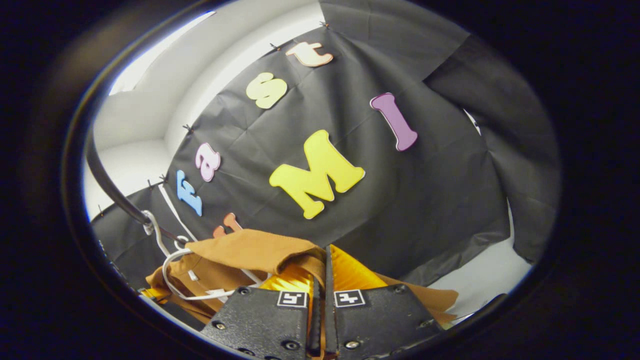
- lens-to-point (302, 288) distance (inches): 3.0
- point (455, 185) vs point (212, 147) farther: point (212, 147)
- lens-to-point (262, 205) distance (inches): 28.3
